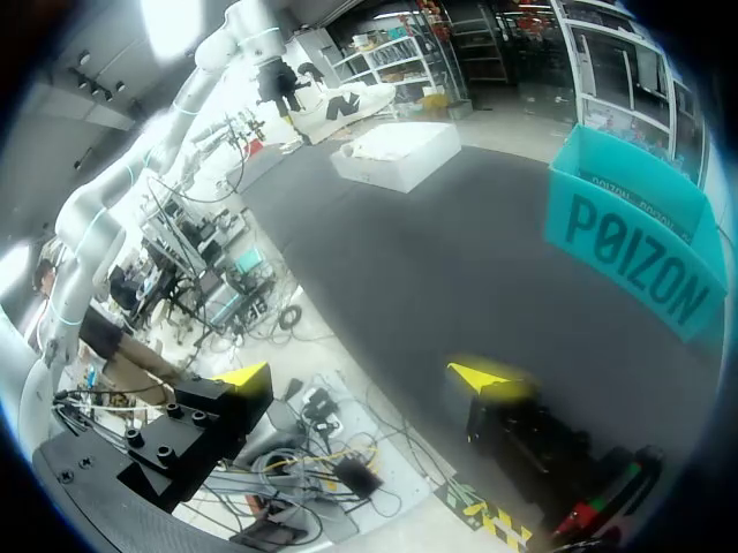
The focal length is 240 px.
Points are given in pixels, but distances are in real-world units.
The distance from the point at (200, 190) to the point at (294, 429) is 412 cm.
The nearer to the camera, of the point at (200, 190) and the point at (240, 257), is the point at (240, 257).
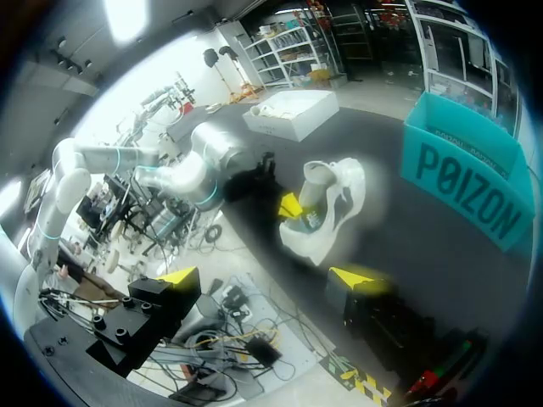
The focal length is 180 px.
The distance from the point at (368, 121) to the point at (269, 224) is 54 cm.
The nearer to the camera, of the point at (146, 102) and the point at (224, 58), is the point at (146, 102).
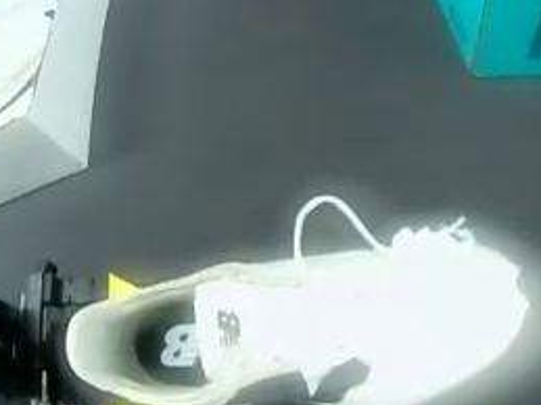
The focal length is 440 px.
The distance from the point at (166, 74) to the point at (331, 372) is 35 cm.
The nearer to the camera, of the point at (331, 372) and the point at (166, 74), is the point at (331, 372).
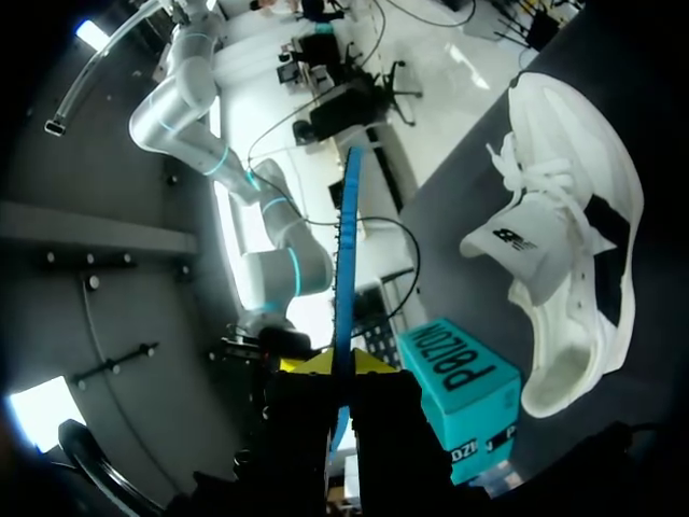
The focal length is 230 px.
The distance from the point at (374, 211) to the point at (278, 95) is 279 cm.
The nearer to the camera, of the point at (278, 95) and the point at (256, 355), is the point at (256, 355).
